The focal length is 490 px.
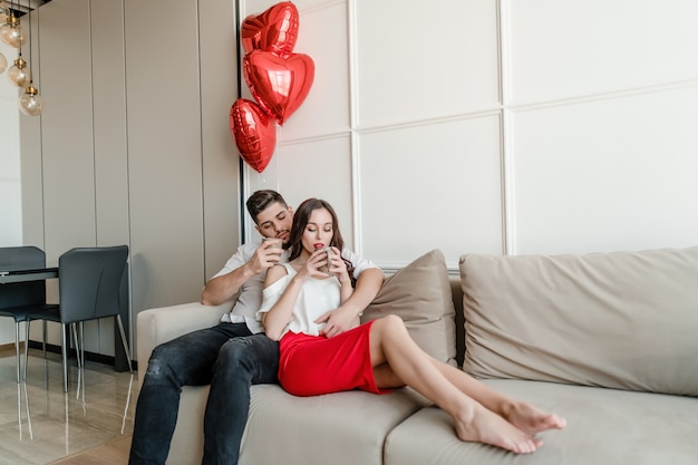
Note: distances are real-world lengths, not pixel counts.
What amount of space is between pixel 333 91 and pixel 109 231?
226 centimetres

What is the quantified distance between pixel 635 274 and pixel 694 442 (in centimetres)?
62

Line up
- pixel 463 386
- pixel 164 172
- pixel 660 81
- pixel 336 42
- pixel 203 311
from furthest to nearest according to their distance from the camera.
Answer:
pixel 164 172 → pixel 336 42 → pixel 203 311 → pixel 660 81 → pixel 463 386

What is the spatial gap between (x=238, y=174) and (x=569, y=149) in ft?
6.30

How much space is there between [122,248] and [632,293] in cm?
316

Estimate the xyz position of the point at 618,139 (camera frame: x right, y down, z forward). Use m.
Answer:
(1.11, -0.38, 2.02)

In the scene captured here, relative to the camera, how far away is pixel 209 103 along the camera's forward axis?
325cm

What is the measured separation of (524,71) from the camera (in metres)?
2.20

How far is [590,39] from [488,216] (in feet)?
2.79

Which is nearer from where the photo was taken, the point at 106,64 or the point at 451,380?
the point at 451,380

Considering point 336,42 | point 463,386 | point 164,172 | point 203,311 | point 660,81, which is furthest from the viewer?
point 164,172

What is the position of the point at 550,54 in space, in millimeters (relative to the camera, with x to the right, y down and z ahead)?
(878, -779, 2143)

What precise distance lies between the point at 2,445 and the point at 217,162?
74.5 inches

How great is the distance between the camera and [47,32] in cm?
432

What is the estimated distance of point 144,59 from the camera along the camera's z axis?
11.8 ft

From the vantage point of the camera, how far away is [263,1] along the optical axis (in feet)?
9.73

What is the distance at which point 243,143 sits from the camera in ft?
9.03

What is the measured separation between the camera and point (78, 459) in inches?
86.5

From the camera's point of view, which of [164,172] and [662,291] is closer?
[662,291]

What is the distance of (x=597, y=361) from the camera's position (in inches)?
64.9

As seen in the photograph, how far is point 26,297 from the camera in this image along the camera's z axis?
12.8ft

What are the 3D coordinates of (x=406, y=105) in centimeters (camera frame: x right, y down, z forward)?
(29, -65, 250)
